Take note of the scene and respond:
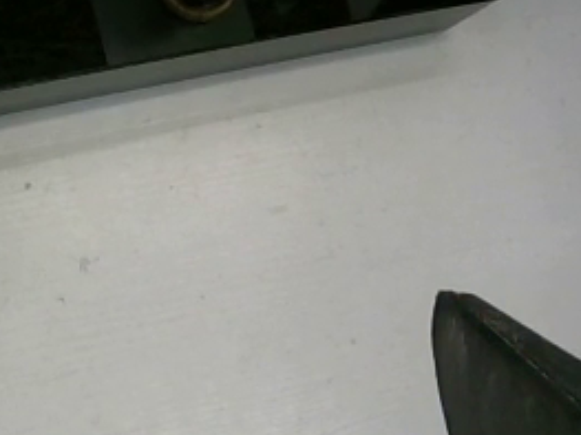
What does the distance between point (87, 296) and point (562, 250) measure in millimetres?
274

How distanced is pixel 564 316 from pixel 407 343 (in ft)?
0.337

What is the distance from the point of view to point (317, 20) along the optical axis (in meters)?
0.465

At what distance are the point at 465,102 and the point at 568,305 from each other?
0.428ft

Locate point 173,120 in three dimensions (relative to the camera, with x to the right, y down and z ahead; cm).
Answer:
(-5.9, -4.8, 43.0)

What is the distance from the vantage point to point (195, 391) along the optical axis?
41.7 cm

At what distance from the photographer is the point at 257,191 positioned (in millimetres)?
442

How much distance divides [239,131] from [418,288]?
0.128 metres

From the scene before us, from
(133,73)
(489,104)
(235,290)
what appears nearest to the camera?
(133,73)

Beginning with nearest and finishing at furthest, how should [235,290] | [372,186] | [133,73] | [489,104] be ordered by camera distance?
[133,73], [235,290], [372,186], [489,104]

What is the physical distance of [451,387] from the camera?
0.140 metres

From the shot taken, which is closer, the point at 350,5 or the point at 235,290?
the point at 235,290

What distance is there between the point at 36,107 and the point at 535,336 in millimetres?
323

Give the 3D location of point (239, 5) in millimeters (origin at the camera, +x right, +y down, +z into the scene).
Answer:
(-27, -110, 448)

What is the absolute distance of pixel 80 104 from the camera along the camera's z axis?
41.3 cm

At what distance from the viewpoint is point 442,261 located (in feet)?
1.573

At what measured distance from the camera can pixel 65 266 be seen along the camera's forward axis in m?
0.400

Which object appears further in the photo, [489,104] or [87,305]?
[489,104]

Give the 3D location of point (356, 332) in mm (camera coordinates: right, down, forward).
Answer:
(34, 59, 454)

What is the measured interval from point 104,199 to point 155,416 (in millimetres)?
106

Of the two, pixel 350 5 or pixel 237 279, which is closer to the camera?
pixel 237 279

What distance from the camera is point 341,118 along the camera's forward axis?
1.531ft

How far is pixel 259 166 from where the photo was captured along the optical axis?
445 mm
